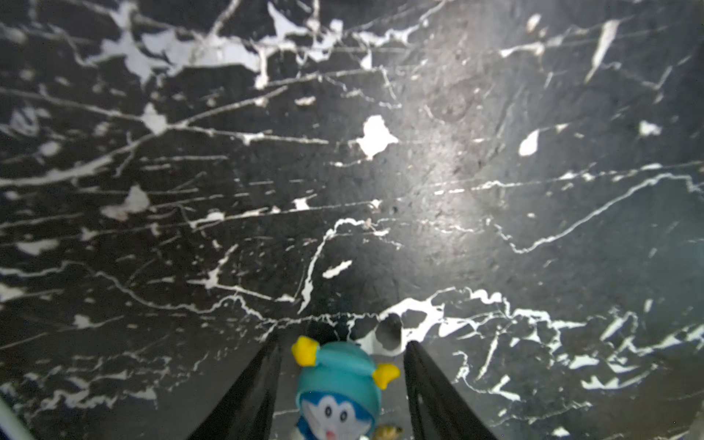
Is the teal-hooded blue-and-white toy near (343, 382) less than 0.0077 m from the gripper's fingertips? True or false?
false
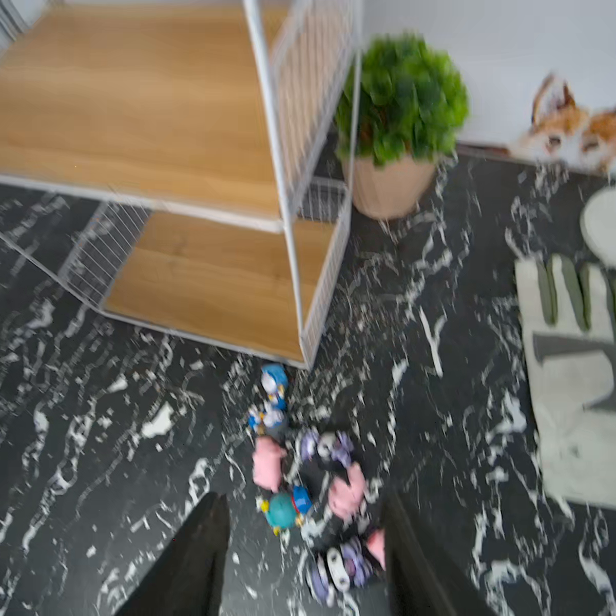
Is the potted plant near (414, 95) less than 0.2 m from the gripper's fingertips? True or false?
false
